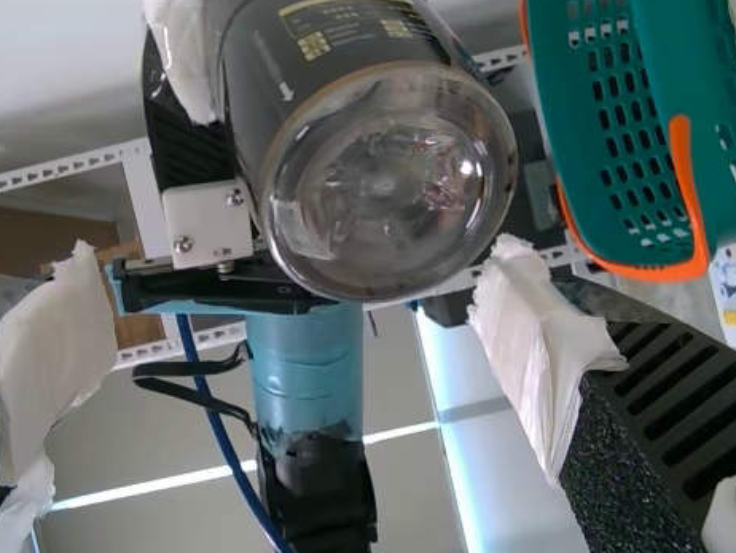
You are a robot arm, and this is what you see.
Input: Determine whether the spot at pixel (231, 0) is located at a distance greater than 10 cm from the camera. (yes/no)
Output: Yes
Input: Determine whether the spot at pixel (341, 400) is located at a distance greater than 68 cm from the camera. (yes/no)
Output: No
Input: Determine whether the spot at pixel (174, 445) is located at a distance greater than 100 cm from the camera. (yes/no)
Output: Yes
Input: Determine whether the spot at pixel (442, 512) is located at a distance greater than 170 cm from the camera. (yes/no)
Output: Yes
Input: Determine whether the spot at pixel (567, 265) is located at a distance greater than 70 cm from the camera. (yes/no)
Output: Yes
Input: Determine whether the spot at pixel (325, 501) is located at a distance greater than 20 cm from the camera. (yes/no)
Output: Yes
